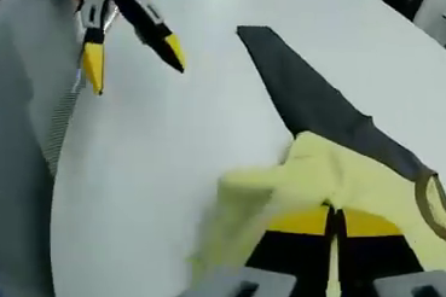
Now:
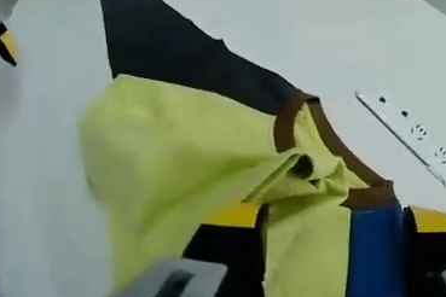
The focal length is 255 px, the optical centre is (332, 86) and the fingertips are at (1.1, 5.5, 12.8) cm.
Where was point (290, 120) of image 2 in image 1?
[424, 188]
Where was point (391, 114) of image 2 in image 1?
out of view
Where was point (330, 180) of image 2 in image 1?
out of view
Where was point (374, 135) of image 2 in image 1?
out of view
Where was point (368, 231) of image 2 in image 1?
out of view
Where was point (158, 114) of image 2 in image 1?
[341, 171]
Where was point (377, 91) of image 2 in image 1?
out of view
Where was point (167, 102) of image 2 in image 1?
[344, 162]
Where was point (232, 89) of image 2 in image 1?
[386, 159]
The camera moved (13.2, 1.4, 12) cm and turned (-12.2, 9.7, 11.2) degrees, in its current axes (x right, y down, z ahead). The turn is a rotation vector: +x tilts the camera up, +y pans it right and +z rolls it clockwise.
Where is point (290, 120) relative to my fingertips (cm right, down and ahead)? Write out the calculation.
Same point in image 1: (424, 188)
Lens distortion: too large to triangulate
Estimated depth ~ 24.6 cm
Right of the camera = (x - centre x) * depth / focal length = (290 - 332) * 24.6 / 255 = -4.1 cm
Down from the camera = (y - centre y) * depth / focal length = (120 - 86) * 24.6 / 255 = 3.3 cm
From the fingertips = (right, down, depth) - fingertips = (-4.1, 3.3, 24.6) - (1.1, 5.5, 12.8) = (-5.2, -2.2, 11.8) cm
Between the fingers? no
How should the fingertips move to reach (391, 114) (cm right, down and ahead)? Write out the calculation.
Same point in image 1: out of view, so can't triangulate
Estimated depth ~ 31.4 cm
Right of the camera = (x - centre x) * depth / focal length = (391 - 332) * 31.4 / 255 = 7.3 cm
Down from the camera = (y - centre y) * depth / focal length = (114 - 86) * 31.4 / 255 = 3.4 cm
From the fingertips = (right, down, depth) - fingertips = (7.3, 3.4, 31.4) - (1.1, 5.5, 12.8) = (6.2, -2.1, 18.6) cm
Between the fingers? no
